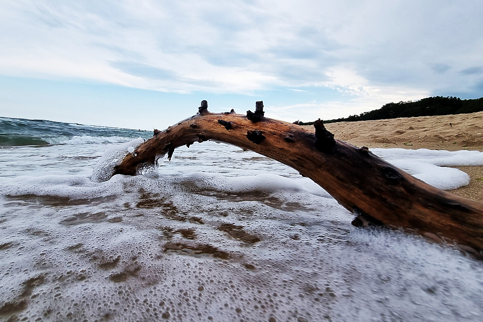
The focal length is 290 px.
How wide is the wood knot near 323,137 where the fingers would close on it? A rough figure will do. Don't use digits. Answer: Three centimetres
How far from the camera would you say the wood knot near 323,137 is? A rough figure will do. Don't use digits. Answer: Forty-seven centimetres
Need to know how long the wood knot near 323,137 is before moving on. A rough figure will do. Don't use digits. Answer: Five centimetres
